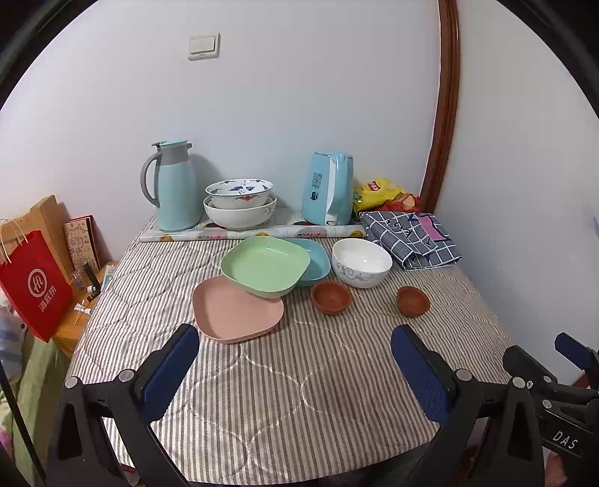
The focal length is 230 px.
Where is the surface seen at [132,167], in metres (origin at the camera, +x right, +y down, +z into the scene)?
(-0.518, -0.295, 0.551)

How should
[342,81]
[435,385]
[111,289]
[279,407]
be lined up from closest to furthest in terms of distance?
[435,385] → [279,407] → [111,289] → [342,81]

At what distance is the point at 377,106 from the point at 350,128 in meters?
0.13

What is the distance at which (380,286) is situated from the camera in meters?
0.45

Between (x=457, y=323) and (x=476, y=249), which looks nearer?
(x=457, y=323)

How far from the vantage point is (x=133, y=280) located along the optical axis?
40.3cm

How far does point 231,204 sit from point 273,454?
1.634ft

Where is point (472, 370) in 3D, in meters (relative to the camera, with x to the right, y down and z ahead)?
(0.317, 0.197, 0.287)

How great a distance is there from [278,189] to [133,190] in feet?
1.61

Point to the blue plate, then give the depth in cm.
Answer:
[318,263], 48.3 cm

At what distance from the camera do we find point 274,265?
42.4 centimetres

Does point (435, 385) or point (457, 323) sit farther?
point (457, 323)

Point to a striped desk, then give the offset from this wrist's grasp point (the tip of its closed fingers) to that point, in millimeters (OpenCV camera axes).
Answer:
(299,393), offset (6, 141, 140)

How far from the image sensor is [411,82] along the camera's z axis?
528 millimetres

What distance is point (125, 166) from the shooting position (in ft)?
1.78

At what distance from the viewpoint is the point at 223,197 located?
20.12 inches

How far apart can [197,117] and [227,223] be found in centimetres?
34.1

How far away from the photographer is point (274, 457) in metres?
0.19

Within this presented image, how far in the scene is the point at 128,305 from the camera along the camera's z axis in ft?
1.15
